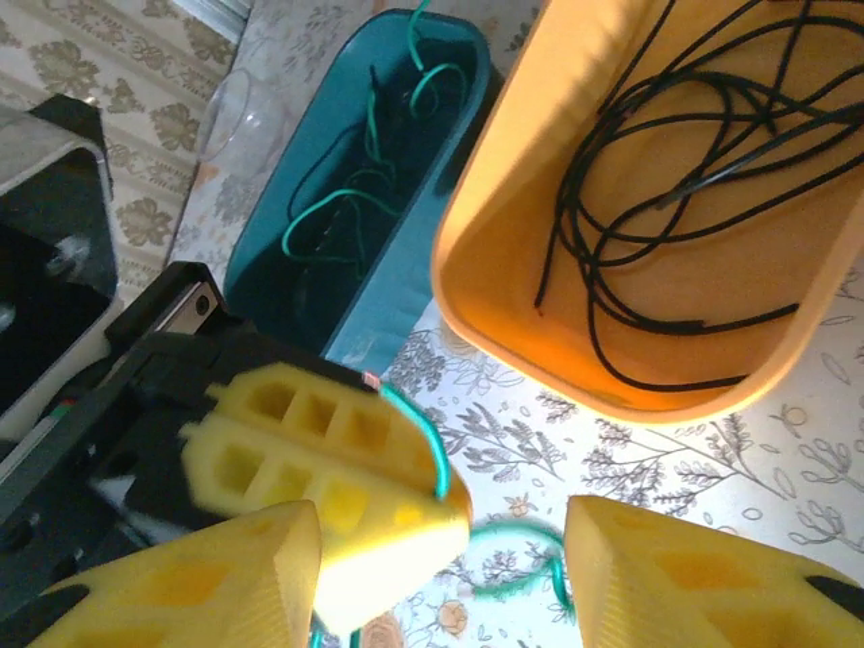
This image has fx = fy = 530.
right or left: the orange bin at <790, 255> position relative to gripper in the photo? right
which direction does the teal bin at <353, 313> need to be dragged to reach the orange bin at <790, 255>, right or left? right
